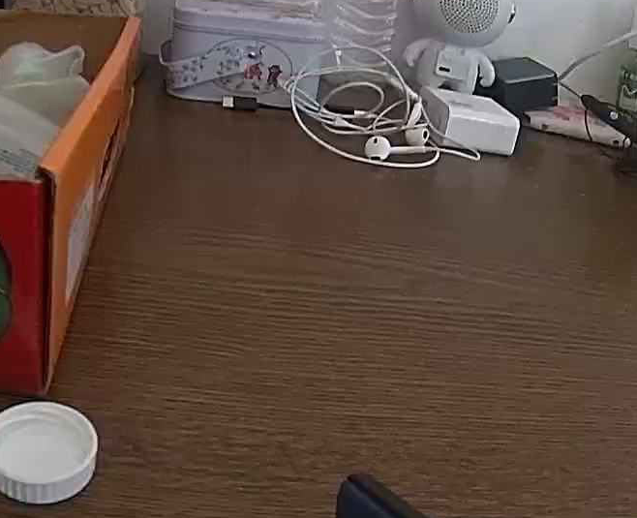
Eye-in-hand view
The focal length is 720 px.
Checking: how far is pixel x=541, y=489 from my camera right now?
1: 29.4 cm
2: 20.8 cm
2
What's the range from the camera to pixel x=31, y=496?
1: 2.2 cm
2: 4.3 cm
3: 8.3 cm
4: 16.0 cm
4
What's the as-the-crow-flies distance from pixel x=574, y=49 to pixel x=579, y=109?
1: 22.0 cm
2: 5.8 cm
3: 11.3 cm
2
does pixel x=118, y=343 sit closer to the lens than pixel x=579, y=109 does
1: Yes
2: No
1
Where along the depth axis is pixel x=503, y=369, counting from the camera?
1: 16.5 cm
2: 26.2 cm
2
